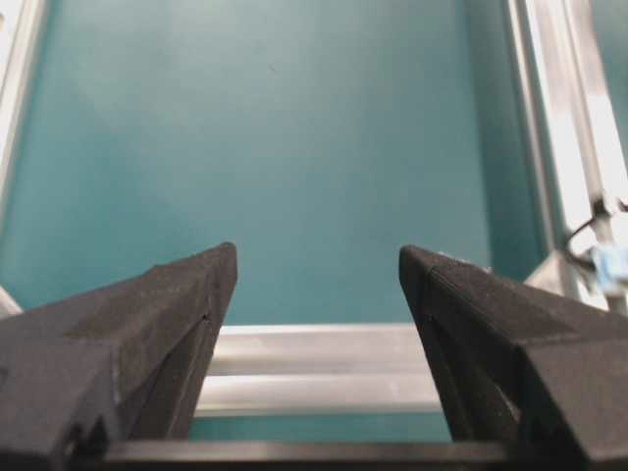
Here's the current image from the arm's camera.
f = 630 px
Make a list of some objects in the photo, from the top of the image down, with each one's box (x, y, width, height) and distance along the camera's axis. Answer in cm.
silver aluminum rail: [506, 0, 122, 312]; 27.3 cm
silver aluminum rail: [196, 324, 245, 93]; 23.4 cm

